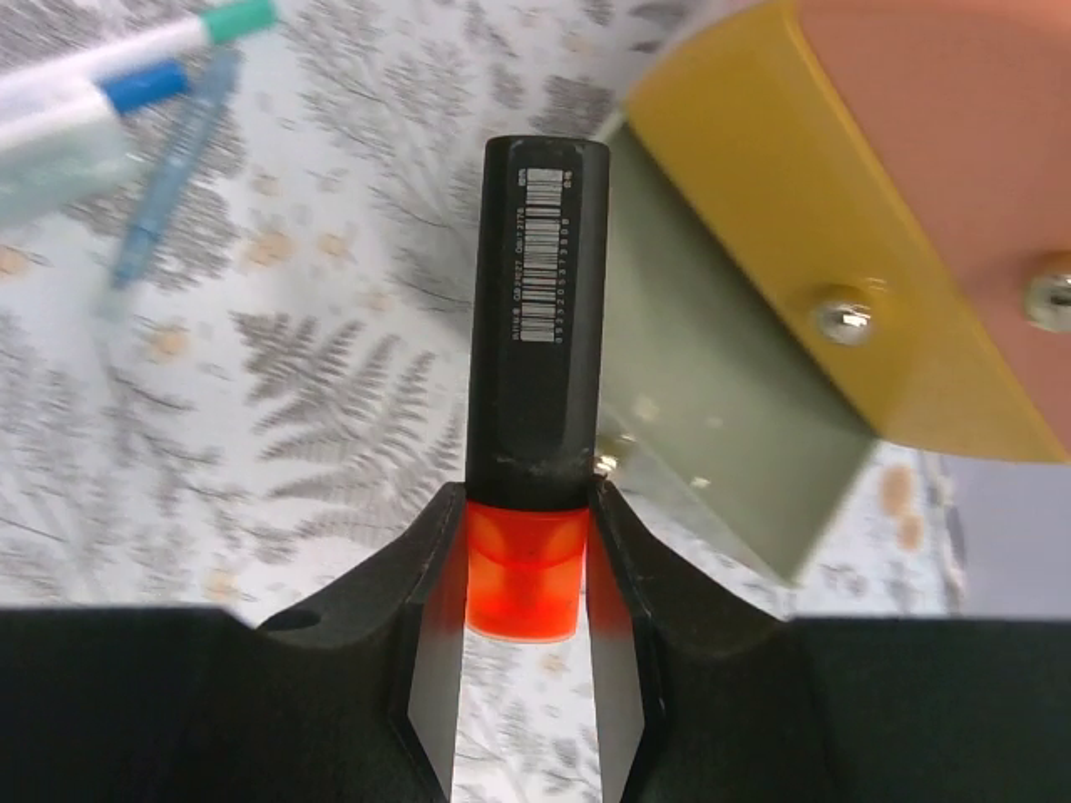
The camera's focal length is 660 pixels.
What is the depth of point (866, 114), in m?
0.188
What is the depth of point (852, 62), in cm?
17.8
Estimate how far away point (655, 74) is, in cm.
23.1
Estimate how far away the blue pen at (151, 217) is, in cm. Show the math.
Real span ≈ 12.1 cm
Opposite edges: (105, 314), (231, 50)
Span in the image = √((231 - 105)² + (314 - 50)²) = 293 px
Depth = focal length × real span / span in the image = 660 × 12.1 / 293 = 27.3 cm
